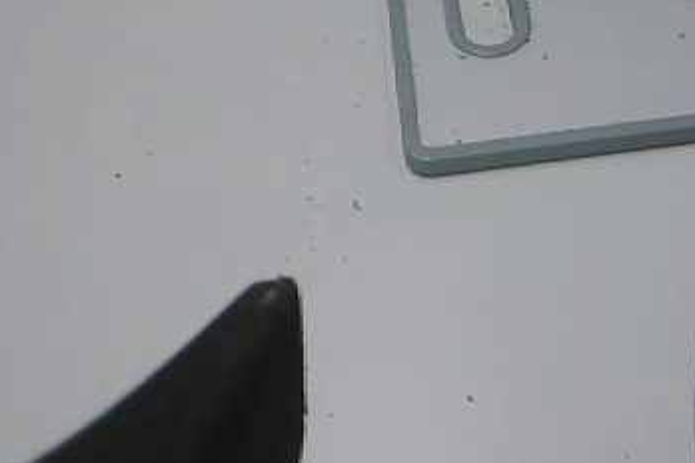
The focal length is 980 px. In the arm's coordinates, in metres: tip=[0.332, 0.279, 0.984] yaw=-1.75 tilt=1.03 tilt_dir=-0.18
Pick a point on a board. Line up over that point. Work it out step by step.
Board: at (418, 42)
Where the gripper would land: below the image
Error right in the image ≈ -0.034 m
Error up in the image ≈ 0.263 m
Image right, in the arm's axes = (cos(yaw), sin(yaw)) = (cos(-1.75), sin(-1.75)) = (-0.178, -0.984)
Image up, in the arm's axes = (-sin(yaw), cos(yaw)) = (0.984, -0.178)
Move = error right × image right + error up × image up = -0.034 × (-0.178, -0.984) + 0.263 × (0.984, -0.178) = (0.265, -0.013) m
Goal = tip + move = (0.332, 0.279) + (0.265, -0.013) = (0.597, 0.266) m
Length of the move = √(0.265² + (-0.013)²) = 0.265 m
Lined up before the move (within 0.02 m)? 0.265 ≥ 0.02, so no
